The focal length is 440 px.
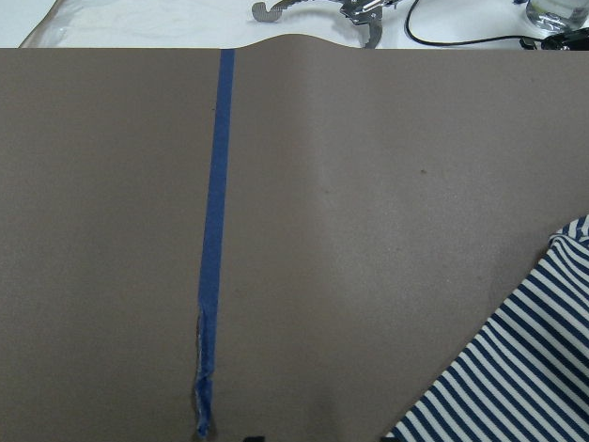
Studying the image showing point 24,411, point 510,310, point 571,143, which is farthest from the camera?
point 571,143

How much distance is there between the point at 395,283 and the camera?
21.9 centimetres

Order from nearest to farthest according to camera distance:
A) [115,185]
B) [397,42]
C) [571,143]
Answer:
[115,185] < [571,143] < [397,42]

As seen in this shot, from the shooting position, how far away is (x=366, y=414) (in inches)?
7.28

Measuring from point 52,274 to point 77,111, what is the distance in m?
0.116

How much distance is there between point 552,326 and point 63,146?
0.281 metres

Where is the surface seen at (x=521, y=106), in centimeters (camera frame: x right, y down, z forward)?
(15.2, -7.6, 29.3)

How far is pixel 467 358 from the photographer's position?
0.650 feet

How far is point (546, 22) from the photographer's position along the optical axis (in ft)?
1.695

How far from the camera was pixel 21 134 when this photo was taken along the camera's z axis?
26.7 centimetres

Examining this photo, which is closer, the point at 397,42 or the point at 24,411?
the point at 24,411

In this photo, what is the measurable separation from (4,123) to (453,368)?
292 mm

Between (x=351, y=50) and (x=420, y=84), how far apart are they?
2.25 inches

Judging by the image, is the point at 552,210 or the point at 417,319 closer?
the point at 417,319

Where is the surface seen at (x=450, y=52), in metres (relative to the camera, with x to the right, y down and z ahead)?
(0.115, -0.124, 0.323)

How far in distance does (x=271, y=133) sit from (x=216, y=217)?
2.75 inches

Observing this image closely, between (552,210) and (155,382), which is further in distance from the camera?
(552,210)

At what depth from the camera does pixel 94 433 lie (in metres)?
0.178

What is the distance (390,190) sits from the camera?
0.251 meters

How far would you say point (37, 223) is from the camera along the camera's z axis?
0.232 m

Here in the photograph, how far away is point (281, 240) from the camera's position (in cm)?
23.1

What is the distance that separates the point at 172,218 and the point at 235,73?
123 millimetres

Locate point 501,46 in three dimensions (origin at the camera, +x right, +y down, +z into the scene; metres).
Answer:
(0.236, -0.199, 0.501)
